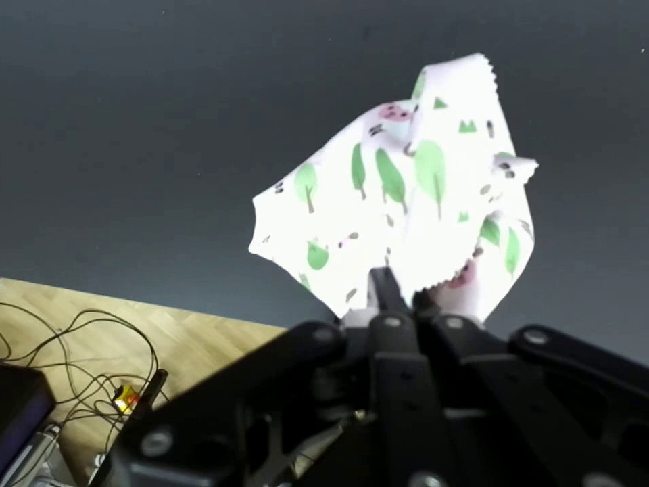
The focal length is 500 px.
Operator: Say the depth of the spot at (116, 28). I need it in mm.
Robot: 414 mm
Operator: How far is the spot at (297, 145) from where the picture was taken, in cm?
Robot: 44.7 cm
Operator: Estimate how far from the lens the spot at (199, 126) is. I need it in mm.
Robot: 453 mm
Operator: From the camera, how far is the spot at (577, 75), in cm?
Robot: 37.5 cm
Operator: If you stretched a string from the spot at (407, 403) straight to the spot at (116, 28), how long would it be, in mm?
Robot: 431 mm
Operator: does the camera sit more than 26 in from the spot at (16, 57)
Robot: No
